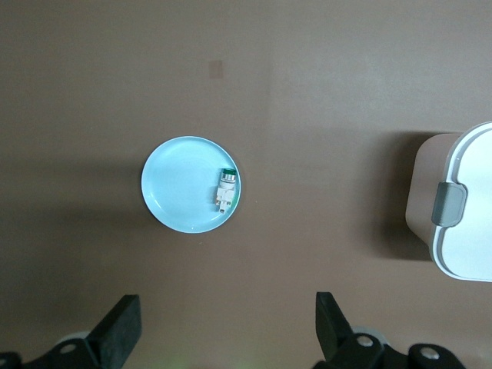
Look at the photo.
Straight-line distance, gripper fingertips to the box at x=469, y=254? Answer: 0.441 m
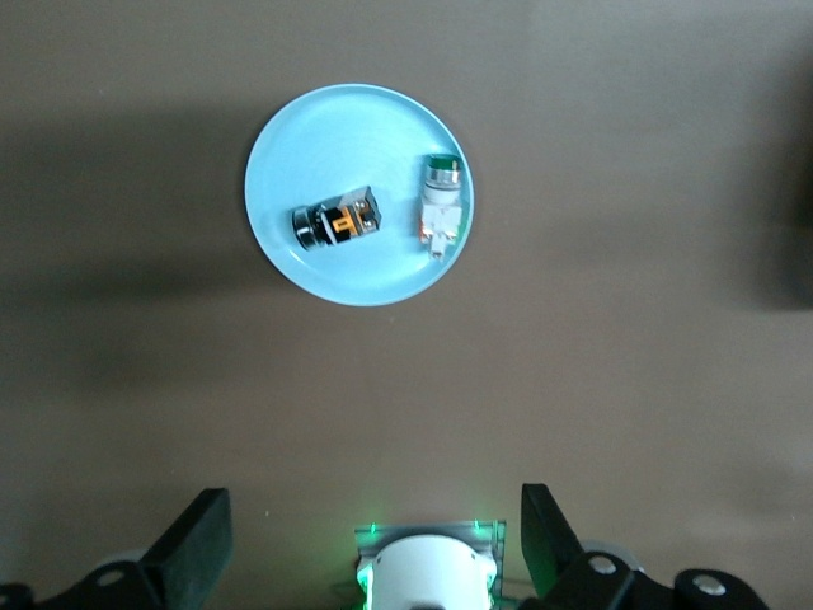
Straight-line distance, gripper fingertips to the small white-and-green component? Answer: 0.266 m
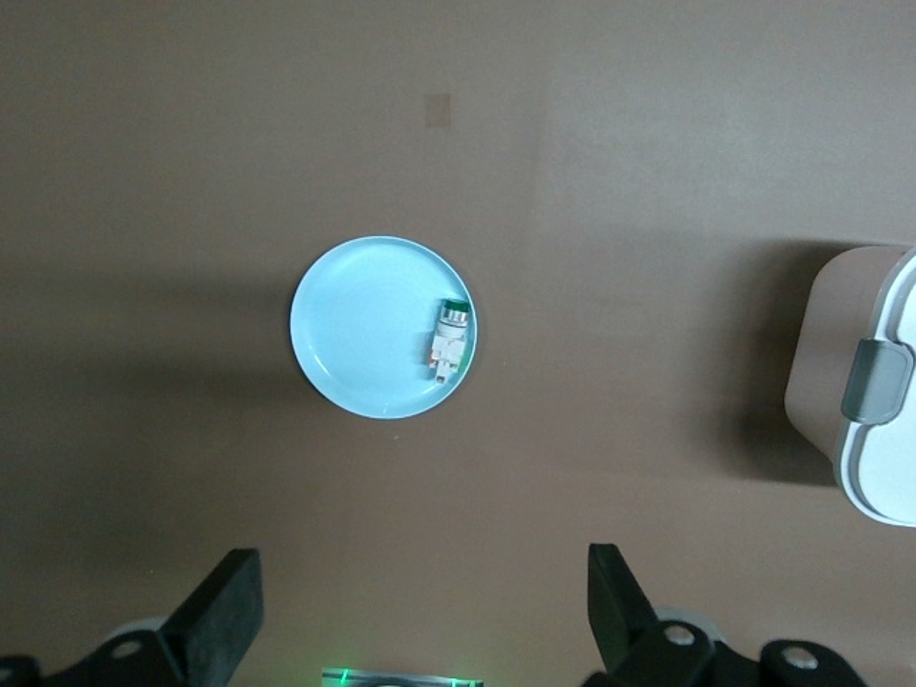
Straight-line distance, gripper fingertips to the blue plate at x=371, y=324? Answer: 0.416 m
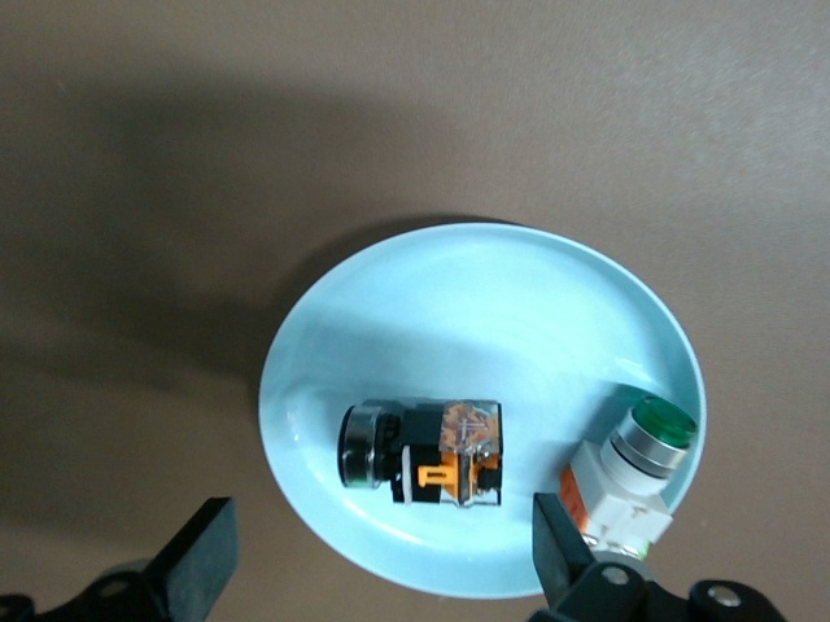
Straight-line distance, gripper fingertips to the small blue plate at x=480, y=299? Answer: 0.088 m
